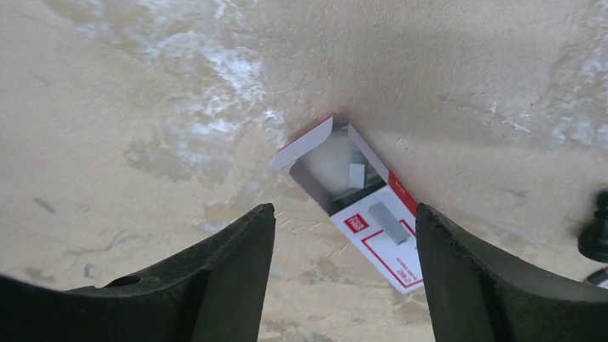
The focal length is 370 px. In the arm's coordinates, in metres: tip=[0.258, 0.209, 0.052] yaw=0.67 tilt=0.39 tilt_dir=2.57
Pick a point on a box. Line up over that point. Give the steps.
Box: at (338, 171)
Spot straight below the gripper: (353, 190)
Gap right in the picture: about -0.009 m
Gap up in the picture: about 0.005 m
Picture right, in the arm's axes = (cos(yaw), sin(yaw)) = (cos(0.67), sin(0.67)) = (0.784, 0.621)
Picture up, in the arm's axes = (-sin(yaw), cos(yaw)) = (-0.621, 0.784)
Move = gap right * picture right + gap up * picture up = -0.009 * (0.784, 0.621) + 0.005 * (-0.621, 0.784) = (-0.010, -0.002) m
New position = tip + move = (0.258, 0.209) + (-0.010, -0.002) = (0.248, 0.207) m
Distance to move = sqrt((-0.010)^2 + (-0.002)^2) = 0.010 m
Already lined up (within 0.02 m)? 0.010 < 0.02, so yes
